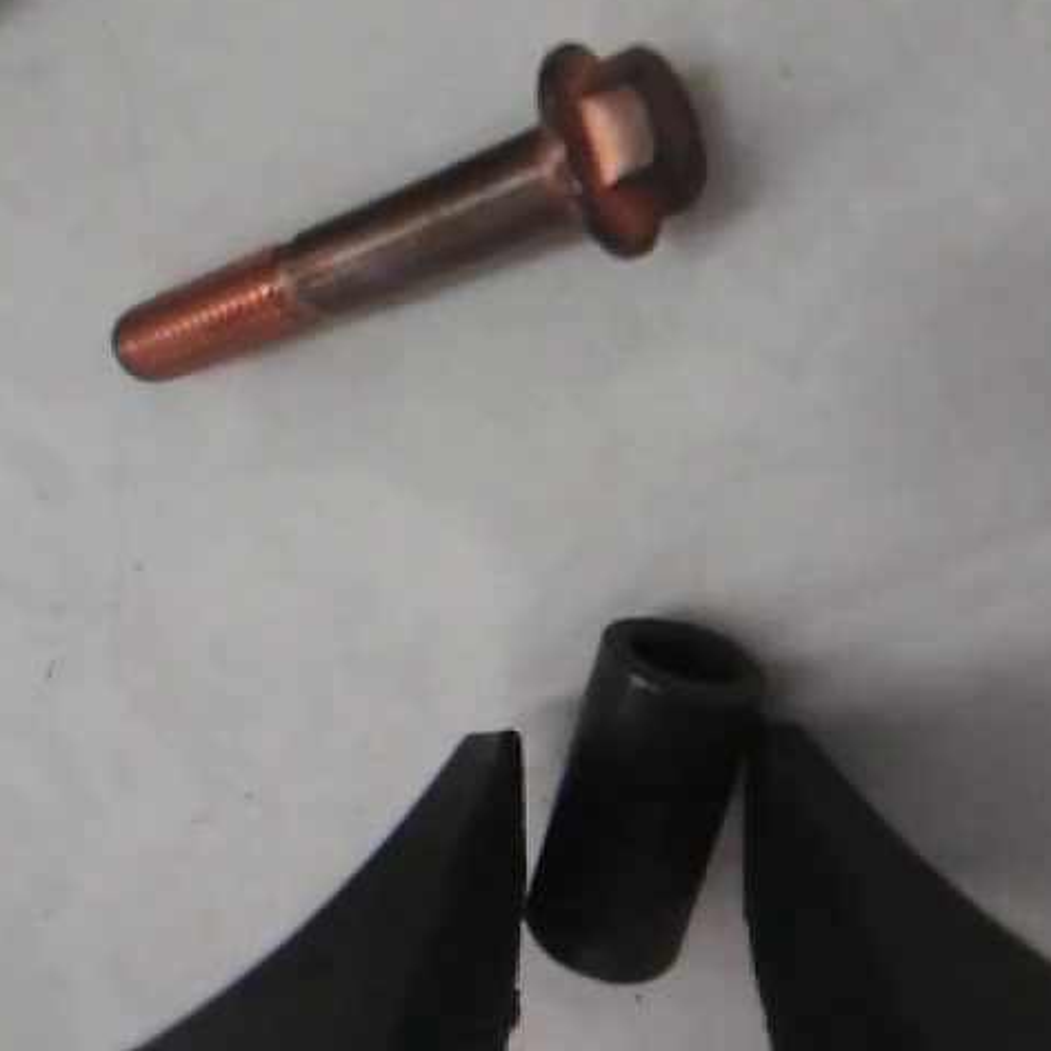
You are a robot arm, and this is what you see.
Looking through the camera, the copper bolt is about 10.9 centimeters away.
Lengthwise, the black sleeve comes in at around 3.7 centimeters.
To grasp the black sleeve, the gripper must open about 1.7 centimeters.
